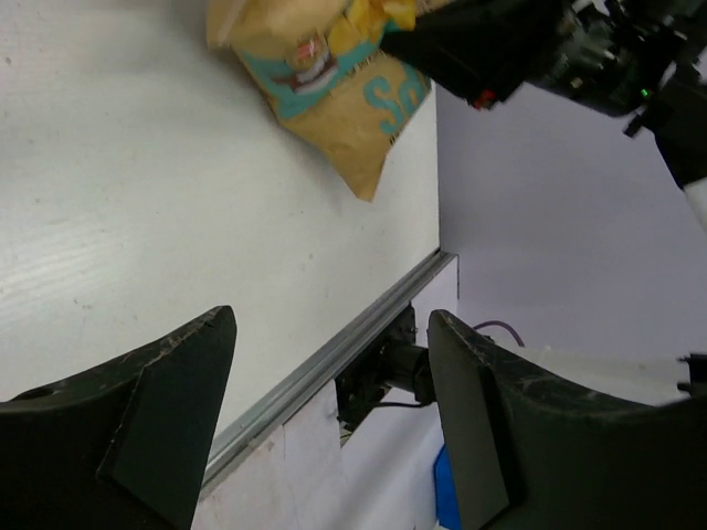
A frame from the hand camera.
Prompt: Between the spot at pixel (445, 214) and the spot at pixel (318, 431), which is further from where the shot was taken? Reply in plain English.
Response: Comparing the spot at pixel (318, 431) with the spot at pixel (445, 214), the object at greater depth is the spot at pixel (445, 214).

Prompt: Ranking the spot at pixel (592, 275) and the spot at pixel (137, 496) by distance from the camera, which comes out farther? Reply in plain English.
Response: Of the spot at pixel (592, 275) and the spot at pixel (137, 496), the one sitting further away is the spot at pixel (592, 275).

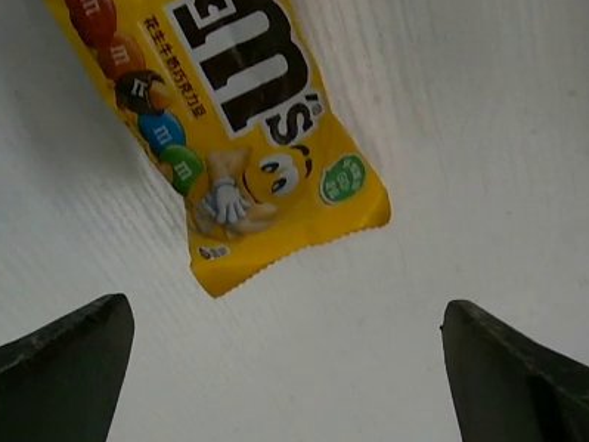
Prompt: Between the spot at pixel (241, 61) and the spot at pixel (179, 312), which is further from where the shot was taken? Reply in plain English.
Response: Comparing the spot at pixel (179, 312) with the spot at pixel (241, 61), the object at greater depth is the spot at pixel (179, 312).

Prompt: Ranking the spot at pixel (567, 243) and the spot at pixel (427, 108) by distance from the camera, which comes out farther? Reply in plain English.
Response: Of the spot at pixel (567, 243) and the spot at pixel (427, 108), the one sitting further away is the spot at pixel (567, 243).

